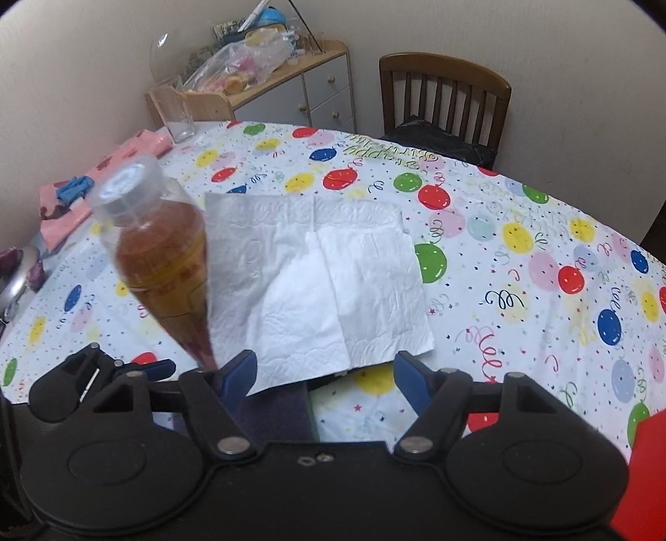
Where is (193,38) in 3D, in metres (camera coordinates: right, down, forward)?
(-0.392, -0.724, 0.635)

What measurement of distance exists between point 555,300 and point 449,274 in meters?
0.118

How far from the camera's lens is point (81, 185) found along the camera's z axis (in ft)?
1.658

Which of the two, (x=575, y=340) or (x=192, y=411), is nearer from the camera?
(x=192, y=411)

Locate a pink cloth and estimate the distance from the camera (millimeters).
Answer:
(69, 222), 445 millimeters

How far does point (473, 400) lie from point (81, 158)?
2.983ft

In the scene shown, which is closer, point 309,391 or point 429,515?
point 429,515

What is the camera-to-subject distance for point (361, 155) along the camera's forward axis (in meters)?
0.423

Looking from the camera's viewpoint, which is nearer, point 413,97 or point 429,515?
point 429,515

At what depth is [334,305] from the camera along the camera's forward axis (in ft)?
0.651

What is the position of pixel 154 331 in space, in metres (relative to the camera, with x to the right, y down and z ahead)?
(-0.182, 0.049, 0.289)

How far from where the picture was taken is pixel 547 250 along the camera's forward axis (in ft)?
0.935

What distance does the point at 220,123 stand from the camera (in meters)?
0.586

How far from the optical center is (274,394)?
205 millimetres

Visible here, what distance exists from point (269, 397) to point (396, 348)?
0.314 ft

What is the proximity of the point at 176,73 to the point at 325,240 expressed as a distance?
0.814m

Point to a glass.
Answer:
(179, 112)

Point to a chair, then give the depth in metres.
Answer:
(445, 67), 0.732 metres

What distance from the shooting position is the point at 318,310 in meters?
0.197

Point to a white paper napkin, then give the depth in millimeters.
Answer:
(316, 279), 205 millimeters

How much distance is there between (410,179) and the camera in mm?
372
